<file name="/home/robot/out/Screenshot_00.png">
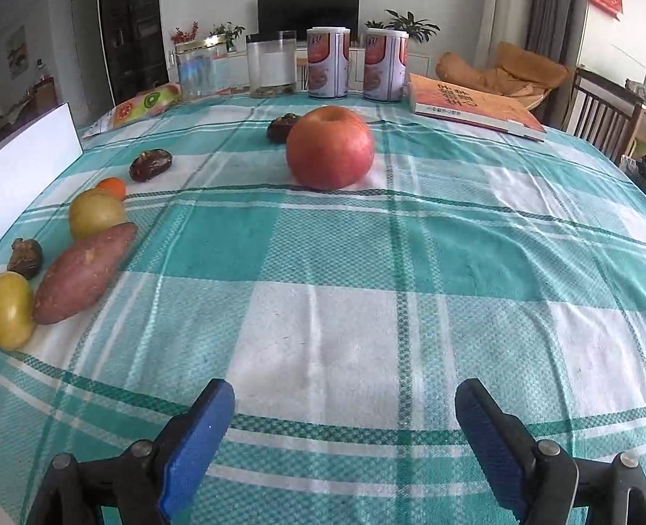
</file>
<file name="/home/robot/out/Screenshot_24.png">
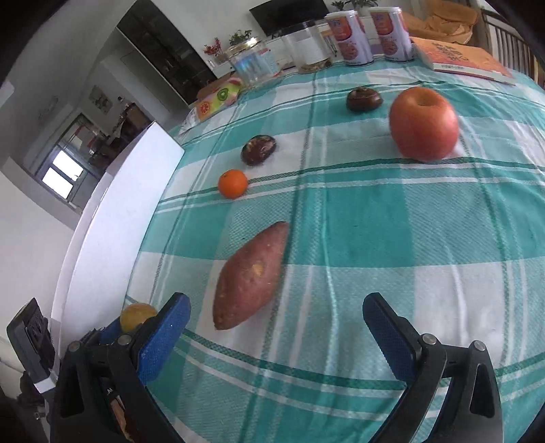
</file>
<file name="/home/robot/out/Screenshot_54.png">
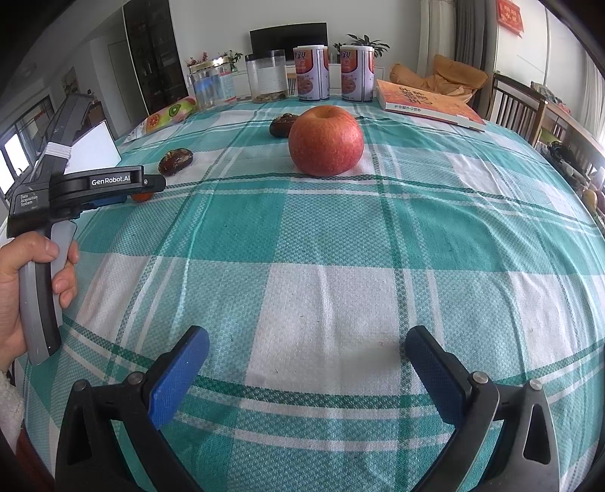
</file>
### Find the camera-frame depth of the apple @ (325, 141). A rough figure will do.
0.16 m, roughly.

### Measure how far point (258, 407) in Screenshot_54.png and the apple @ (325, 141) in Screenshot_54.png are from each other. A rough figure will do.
Straight line: 0.18 m.

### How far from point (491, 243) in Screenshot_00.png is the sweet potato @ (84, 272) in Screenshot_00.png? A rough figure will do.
I'd say 0.26 m.

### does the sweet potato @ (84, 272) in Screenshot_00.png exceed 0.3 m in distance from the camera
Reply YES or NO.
NO

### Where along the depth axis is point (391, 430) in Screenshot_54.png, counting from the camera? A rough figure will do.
That's 0.08 m.

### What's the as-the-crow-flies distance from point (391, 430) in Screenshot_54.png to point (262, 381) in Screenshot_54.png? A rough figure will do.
Best guess: 0.07 m.

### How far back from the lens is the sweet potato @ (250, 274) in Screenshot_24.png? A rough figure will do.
I'd estimate 0.14 m.

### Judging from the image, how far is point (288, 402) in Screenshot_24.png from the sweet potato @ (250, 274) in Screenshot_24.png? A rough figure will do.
Looks like 0.10 m.

